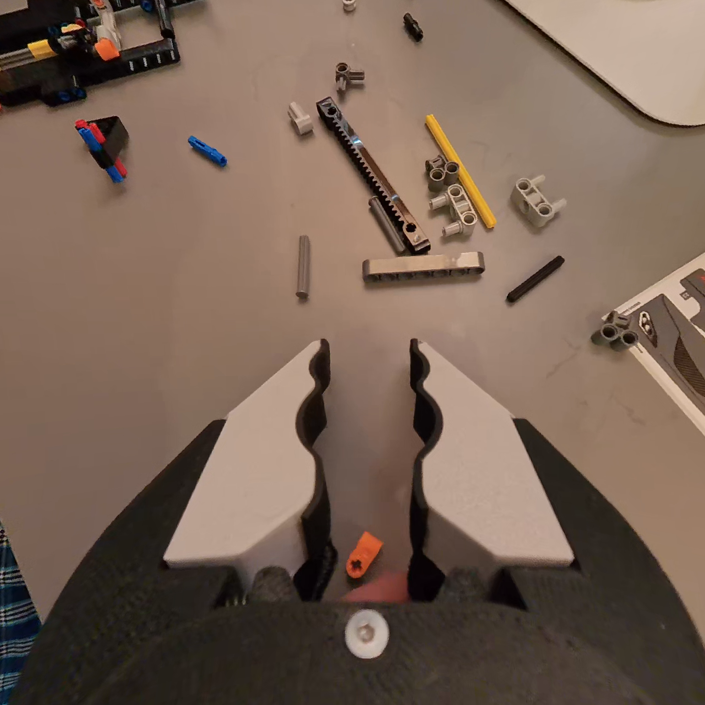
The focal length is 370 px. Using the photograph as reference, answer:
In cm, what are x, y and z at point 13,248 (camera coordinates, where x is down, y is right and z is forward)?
(-5.2, -17.3, 20.4)

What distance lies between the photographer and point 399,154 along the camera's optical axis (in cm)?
19.8

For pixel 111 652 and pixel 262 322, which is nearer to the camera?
pixel 111 652

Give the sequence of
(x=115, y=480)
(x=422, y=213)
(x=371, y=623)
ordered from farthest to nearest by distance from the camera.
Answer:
(x=422, y=213)
(x=115, y=480)
(x=371, y=623)

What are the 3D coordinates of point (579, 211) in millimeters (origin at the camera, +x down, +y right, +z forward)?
(-66, 110, 176)

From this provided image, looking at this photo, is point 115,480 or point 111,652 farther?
point 115,480

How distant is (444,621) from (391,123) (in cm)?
22.3

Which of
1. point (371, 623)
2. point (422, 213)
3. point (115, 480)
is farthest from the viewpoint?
point (422, 213)

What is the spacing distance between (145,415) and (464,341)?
0.146m

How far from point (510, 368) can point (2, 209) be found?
27.2 centimetres

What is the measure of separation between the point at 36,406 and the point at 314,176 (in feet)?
0.562

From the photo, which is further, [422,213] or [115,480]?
[422,213]

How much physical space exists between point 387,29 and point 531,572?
0.277 meters

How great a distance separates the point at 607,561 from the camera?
0.058m

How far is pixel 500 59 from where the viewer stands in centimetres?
21.0

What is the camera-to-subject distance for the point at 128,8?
24.6 cm

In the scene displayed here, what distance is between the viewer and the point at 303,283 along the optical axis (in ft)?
0.570

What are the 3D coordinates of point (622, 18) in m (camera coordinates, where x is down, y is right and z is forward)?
(-0.179, 0.147, 0.205)

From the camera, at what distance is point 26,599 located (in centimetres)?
19.4

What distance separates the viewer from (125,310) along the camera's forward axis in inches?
7.31

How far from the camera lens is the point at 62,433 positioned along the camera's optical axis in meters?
0.169

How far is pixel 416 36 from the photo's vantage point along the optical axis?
218mm

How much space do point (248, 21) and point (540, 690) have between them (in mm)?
319
